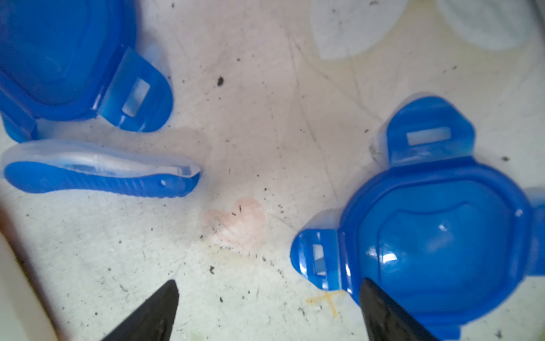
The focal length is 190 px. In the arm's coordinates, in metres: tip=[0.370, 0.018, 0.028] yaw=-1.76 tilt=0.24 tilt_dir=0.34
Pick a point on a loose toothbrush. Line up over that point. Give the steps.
Loose toothbrush: at (100, 174)
Going straight down, the gripper lands at: (272, 261)
Error right in the image ≈ -0.087 m
Error up in the image ≈ 0.050 m
Image right, in the arm's axes = (cos(yaw), sin(yaw)) = (cos(-1.76), sin(-1.76)) = (-0.188, -0.982)
Image up, in the arm's axes = (-sin(yaw), cos(yaw)) = (0.982, -0.188)
Move = error right × image right + error up × image up = -0.087 × (-0.188, -0.982) + 0.050 × (0.982, -0.188) = (0.065, 0.076) m
Goal = tip + move = (0.370, 0.018) + (0.065, 0.076) = (0.435, 0.094) m
Length of the move = √(0.065² + 0.076²) = 0.100 m
Lined up already (within 0.02 m)? 0.100 ≥ 0.02, so no
